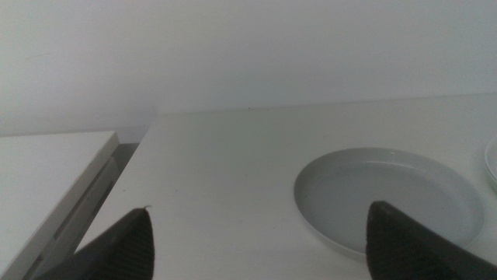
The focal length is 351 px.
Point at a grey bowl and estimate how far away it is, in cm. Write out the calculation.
Location: (388, 194)
Edge pixels: (298, 206), (474, 190)
Span in the image = √((474 − 298)² + (206 − 190)²) = 177 px
Actual span ≈ 18.1 cm
Depth = focal length × actual span / span in the image = 351 × 18.1 / 177 = 35.9 cm
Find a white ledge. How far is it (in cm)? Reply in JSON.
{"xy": [46, 179], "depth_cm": 47.9}
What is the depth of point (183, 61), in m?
0.600
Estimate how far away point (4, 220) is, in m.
0.407
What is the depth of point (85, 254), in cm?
8.6
